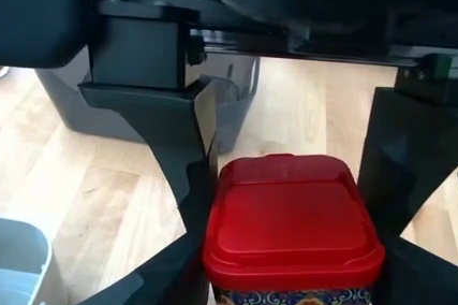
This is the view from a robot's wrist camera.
Input: How wide do my fingers need to spread to hold the lid in centimetres?
Output: about 4.3 cm
Input: What's the camera's distance to the red-lidded spice tin in centimetres?
Output: about 8.4 cm
Input: Kindly provide the distance between the red-lidded spice tin at column 292, row 247 and the lid at column 222, row 262. Report lengths in centimetres.
Output: about 1.7 cm
